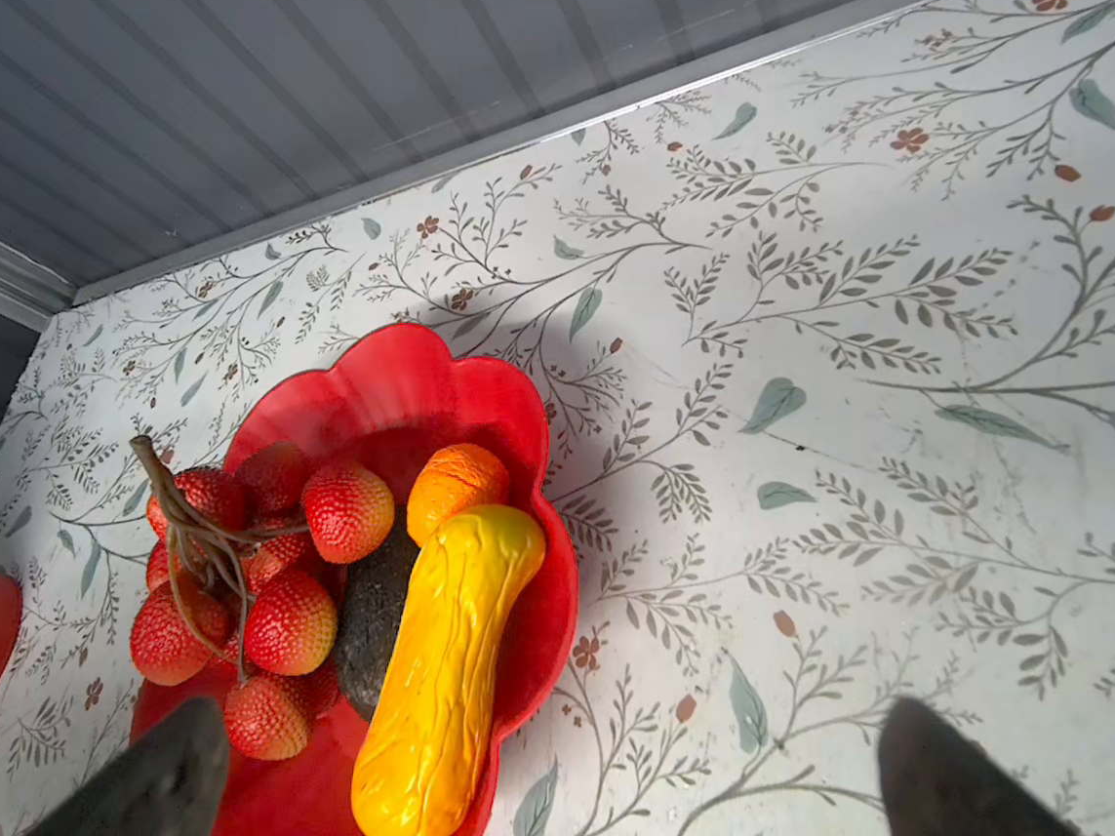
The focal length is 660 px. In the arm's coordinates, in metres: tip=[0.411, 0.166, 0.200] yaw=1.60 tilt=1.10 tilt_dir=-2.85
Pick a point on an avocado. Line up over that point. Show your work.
Avocado: pixel (382, 573)
Where the gripper would land: (780, 779)
Error right in the image ≈ -0.152 m
Error up in the image ≈ 0.076 m
Image right, in the arm's axes = (cos(yaw), sin(yaw)) = (cos(1.60), sin(1.60)) = (-0.029, 1.000)
Image up, in the arm's axes = (-sin(yaw), cos(yaw)) = (-1.000, -0.029)
Move = error right × image right + error up × image up = -0.152 × (-0.029, 1.000) + 0.076 × (-1.000, -0.029) = (-0.072, -0.154) m
Goal = tip + move = (0.411, 0.166) + (-0.072, -0.154) = (0.339, 0.012) m
Distance to move = √((-0.072)² + (-0.154)²) = 0.170 m
Already lined up (within 0.02 m)? 0.170 ≥ 0.02, so no
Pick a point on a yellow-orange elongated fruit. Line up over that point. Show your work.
Yellow-orange elongated fruit: pixel (480, 560)
Where the gripper would land: (780, 779)
Error right in the image ≈ -0.090 m
Error up in the image ≈ 0.069 m
Image right, in the arm's axes = (cos(yaw), sin(yaw)) = (cos(1.60), sin(1.60)) = (-0.029, 1.000)
Image up, in the arm's axes = (-sin(yaw), cos(yaw)) = (-1.000, -0.029)
Move = error right × image right + error up × image up = -0.090 × (-0.029, 1.000) + 0.069 × (-1.000, -0.029) = (-0.066, -0.092) m
Goal = tip + move = (0.411, 0.166) + (-0.066, -0.092) = (0.345, 0.074) m
Distance to move = √((-0.066)² + (-0.092)²) = 0.113 m
Already lined up (within 0.02 m)? 0.113 ≥ 0.02, so no
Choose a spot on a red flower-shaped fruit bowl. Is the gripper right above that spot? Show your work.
Red flower-shaped fruit bowl: pixel (395, 402)
Where the gripper would land: (780, 779)
Error right in the image ≈ -0.175 m
Error up in the image ≈ 0.174 m
Image right, in the arm's axes = (cos(yaw), sin(yaw)) = (cos(1.60), sin(1.60)) = (-0.029, 1.000)
Image up, in the arm's axes = (-sin(yaw), cos(yaw)) = (-1.000, -0.029)
Move = error right × image right + error up × image up = -0.175 × (-0.029, 1.000) + 0.174 × (-1.000, -0.029) = (-0.169, -0.180) m
Goal = tip + move = (0.411, 0.166) + (-0.169, -0.180) = (0.242, -0.014) m
Distance to move = √((-0.169)² + (-0.180)²) = 0.247 m
Lined up (within 0.02 m)? 0.247 ≥ 0.02, so no
